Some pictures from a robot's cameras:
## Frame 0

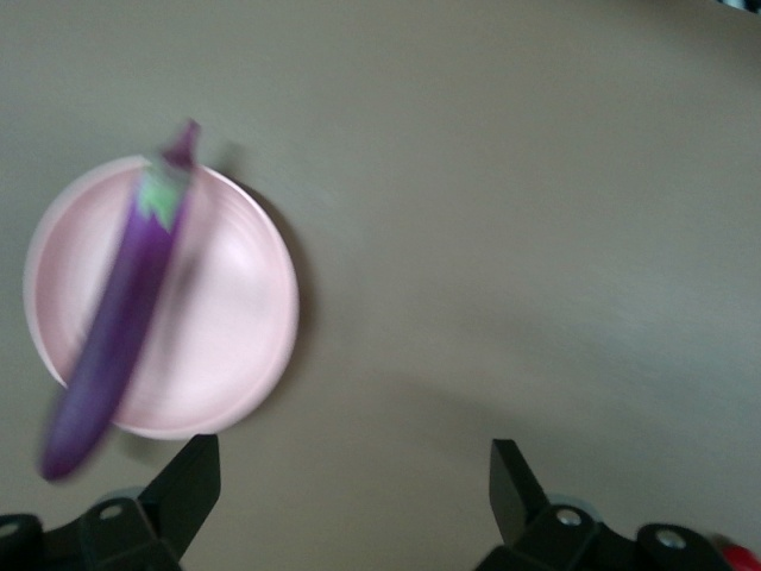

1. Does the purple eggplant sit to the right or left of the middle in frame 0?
left
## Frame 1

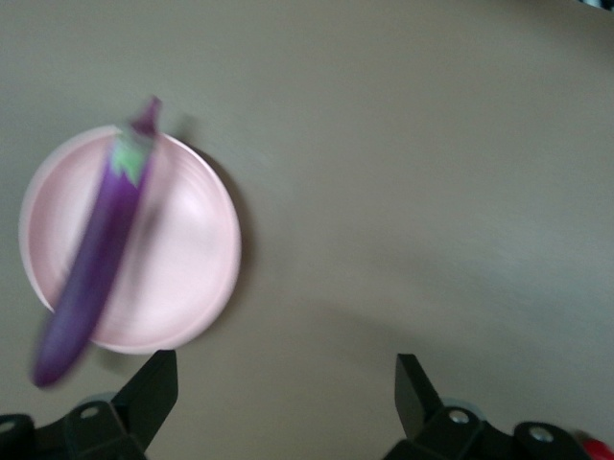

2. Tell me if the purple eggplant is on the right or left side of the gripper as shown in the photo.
left
